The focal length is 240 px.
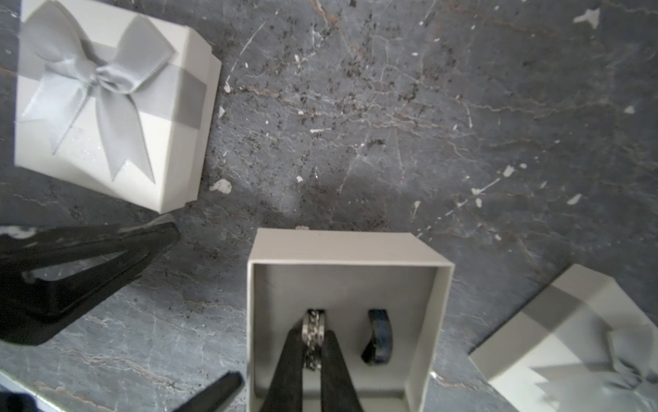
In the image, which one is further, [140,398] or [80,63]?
[140,398]

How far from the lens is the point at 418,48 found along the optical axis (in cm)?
12.3

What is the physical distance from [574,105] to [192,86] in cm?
18.4

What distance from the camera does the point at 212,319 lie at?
147 mm

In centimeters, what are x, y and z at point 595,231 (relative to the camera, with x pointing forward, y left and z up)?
(13.6, -14.2, -1.3)

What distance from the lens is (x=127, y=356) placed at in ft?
0.501

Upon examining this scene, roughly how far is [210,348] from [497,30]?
9.16 inches

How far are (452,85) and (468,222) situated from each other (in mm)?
68

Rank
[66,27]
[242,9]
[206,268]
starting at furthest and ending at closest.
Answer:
1. [206,268]
2. [242,9]
3. [66,27]

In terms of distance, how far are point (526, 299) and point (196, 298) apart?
19.6 cm

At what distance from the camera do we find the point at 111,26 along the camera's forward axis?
0.300 ft

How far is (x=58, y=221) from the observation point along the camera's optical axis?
0.140 meters

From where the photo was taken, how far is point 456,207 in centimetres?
13.5

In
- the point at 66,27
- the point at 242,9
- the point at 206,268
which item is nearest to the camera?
the point at 66,27

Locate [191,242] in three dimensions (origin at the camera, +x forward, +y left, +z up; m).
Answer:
(0.140, 0.084, -0.021)

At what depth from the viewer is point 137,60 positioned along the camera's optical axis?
0.298 ft

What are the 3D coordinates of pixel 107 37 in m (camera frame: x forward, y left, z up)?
(0.091, 0.090, 0.064)

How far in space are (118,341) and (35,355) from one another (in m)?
0.064

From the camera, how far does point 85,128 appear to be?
9.6cm

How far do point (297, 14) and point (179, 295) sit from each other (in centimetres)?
16.6

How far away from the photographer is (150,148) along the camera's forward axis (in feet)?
0.318

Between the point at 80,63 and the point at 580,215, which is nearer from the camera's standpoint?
the point at 80,63

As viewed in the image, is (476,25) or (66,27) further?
(476,25)
